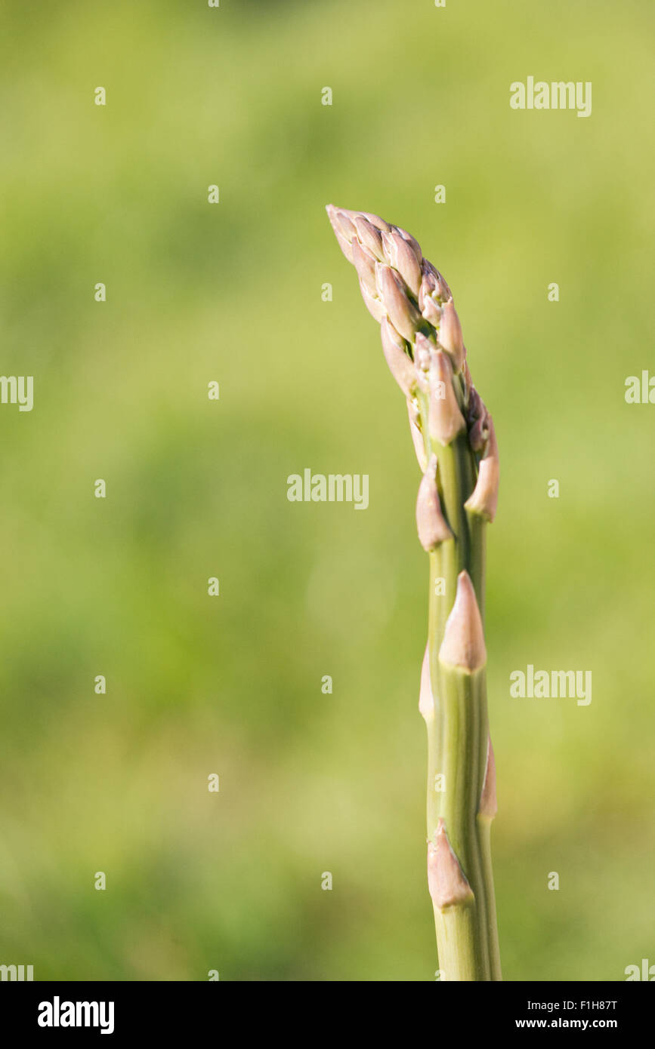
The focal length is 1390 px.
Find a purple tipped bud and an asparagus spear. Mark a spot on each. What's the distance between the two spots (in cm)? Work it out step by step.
Purple tipped bud: at (486, 481), depth ~ 26.0 cm
Asparagus spear: at (452, 572), depth ~ 25.8 cm
Difference across the image ~ 1.8 cm
Depth difference = 26.0 - 25.8 = 0.2 cm
Total distance = sqrt(difference across the image**2 + depth difference**2) = sqrt(1.8**2 + 0.2**2) = 1.8 cm
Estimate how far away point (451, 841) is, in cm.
25.6
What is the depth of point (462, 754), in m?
0.254
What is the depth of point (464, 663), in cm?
25.4
